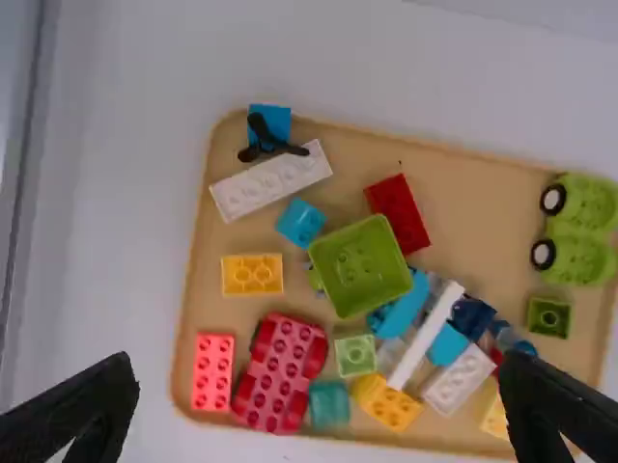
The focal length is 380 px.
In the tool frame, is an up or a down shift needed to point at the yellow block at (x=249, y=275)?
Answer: You'd move down.
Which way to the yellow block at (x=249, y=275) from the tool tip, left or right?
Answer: Should be left.
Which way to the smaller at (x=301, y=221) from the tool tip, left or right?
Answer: Should be left.
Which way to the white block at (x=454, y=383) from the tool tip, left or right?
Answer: Should be right.
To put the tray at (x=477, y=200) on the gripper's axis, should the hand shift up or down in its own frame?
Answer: In the gripper frame, pointing straight at the tray at (x=477, y=200) requires the gripper to move down.
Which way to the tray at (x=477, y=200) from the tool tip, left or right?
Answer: Should be right.
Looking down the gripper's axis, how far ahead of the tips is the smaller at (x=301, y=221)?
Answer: About 19.4 centimetres.
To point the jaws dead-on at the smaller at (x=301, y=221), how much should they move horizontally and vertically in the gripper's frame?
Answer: It's 1.2 centimetres left and 4.5 centimetres down in the gripper's frame.
